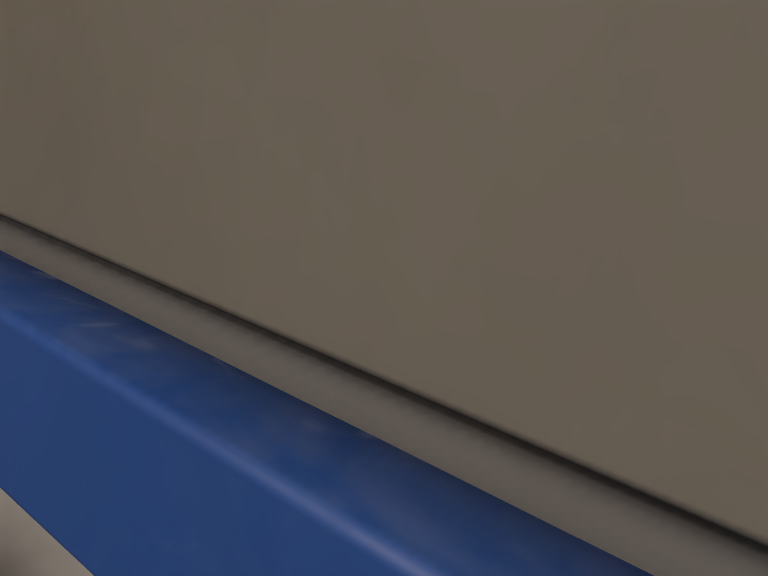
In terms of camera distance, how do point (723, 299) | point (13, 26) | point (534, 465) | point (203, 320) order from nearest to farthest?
1. point (723, 299)
2. point (534, 465)
3. point (203, 320)
4. point (13, 26)

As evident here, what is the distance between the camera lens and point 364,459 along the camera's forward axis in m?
0.17

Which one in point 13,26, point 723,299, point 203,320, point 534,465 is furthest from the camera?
point 13,26

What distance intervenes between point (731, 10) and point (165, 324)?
290 millimetres

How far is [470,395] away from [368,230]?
8.0 cm

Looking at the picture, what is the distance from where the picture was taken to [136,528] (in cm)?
16.8

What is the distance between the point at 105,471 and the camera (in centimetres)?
17.7

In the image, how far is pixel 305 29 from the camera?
19.1 cm

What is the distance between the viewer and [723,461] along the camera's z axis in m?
0.13

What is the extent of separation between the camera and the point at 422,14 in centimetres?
16.8

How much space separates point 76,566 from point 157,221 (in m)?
0.36

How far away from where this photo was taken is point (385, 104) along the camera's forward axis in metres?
0.17

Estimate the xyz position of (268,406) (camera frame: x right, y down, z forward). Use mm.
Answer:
(-54, 55, 191)

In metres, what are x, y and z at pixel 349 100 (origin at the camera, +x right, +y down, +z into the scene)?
(-0.015, -0.083, 0.182)

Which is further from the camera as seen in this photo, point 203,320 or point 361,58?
point 203,320

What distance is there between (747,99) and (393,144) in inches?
4.63

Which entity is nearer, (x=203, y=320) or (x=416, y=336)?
(x=416, y=336)

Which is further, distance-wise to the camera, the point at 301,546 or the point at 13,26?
the point at 13,26

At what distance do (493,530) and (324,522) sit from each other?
61mm

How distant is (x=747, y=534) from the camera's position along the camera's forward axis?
0.12 m

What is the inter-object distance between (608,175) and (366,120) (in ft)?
0.32

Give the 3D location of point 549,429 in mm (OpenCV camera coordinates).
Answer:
(60, 51, 147)

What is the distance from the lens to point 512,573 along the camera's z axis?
128mm
